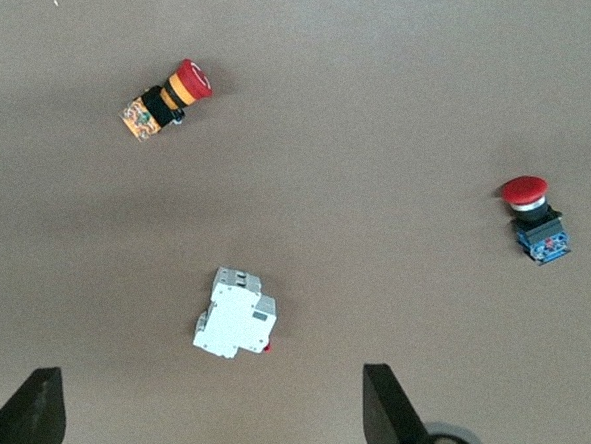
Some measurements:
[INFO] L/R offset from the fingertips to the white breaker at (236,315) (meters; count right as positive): 0.004
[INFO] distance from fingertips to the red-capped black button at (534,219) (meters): 0.404
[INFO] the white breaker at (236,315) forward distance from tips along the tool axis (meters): 0.313
